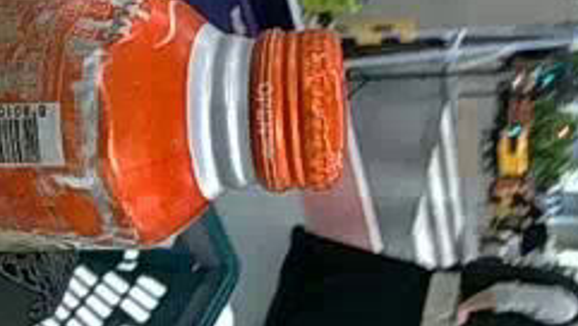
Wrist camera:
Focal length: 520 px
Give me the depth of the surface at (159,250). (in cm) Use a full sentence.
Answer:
The distance from the camera to the surface at (159,250) is 51.1 cm.
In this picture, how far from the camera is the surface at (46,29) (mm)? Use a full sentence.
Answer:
The camera is separated from the surface at (46,29) by 123 mm.
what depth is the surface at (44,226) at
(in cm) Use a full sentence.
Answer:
The distance from the camera to the surface at (44,226) is 13.1 cm.
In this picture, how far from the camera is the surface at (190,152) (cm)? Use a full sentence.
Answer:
In this image, the depth of the surface at (190,152) is roughly 13.3 cm.
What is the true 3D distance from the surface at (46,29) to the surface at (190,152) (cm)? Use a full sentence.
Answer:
The estimated distance from the surface at (190,152) to the surface at (46,29) is 4.6 cm.
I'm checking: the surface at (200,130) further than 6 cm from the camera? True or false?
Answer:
true
